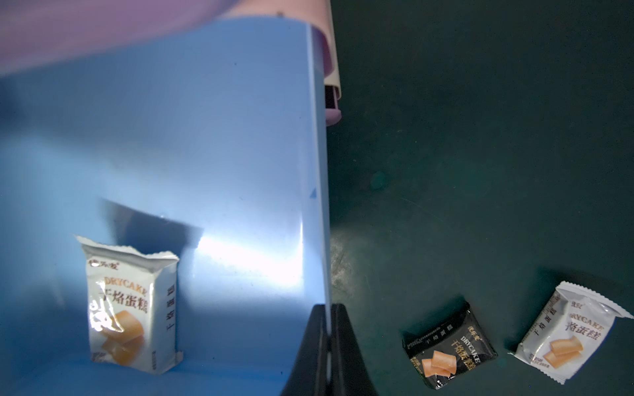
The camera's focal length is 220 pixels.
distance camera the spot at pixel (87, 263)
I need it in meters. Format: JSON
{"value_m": 0.140}

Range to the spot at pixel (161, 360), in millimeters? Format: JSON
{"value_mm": 148}

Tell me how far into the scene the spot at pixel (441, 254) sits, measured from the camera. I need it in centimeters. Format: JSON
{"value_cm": 20.5}

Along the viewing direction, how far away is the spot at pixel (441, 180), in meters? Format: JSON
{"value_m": 0.194}

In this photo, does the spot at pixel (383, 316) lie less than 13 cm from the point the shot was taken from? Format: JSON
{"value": false}

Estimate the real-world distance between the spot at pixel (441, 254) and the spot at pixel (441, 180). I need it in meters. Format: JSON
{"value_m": 0.065}

